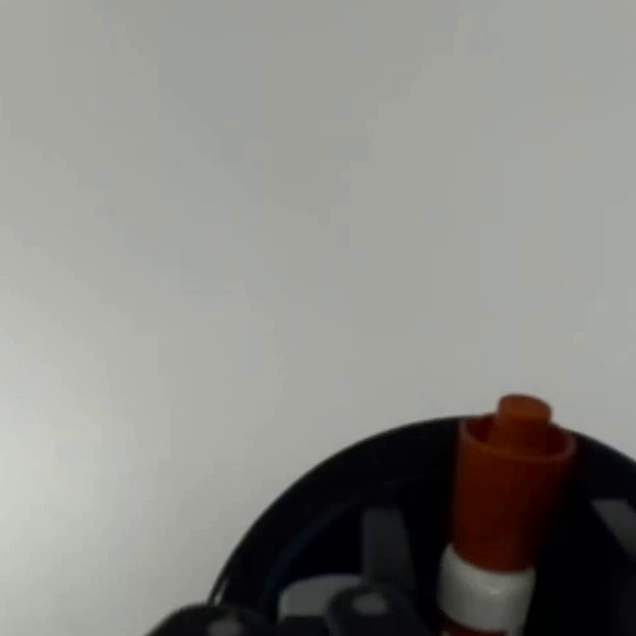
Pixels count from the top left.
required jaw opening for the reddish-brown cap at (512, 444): 1.7 centimetres
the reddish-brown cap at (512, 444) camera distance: 15.8 centimetres
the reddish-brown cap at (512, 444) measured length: 2.9 centimetres
